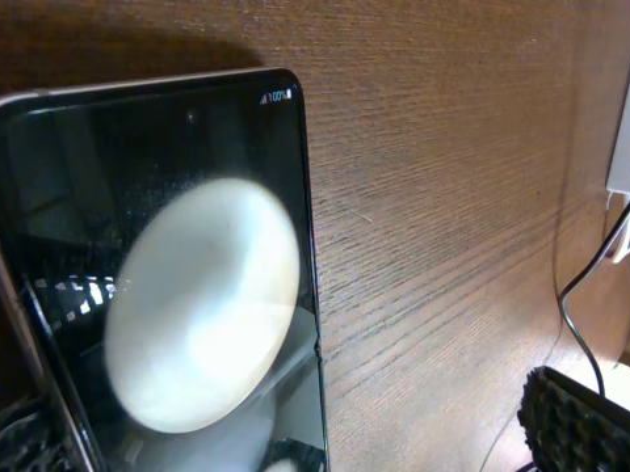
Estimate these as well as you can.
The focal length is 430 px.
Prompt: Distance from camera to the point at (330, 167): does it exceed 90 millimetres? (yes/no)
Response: Yes

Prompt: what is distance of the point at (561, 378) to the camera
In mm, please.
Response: 86 millimetres

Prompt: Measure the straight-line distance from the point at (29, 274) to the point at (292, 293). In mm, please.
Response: 60 millimetres

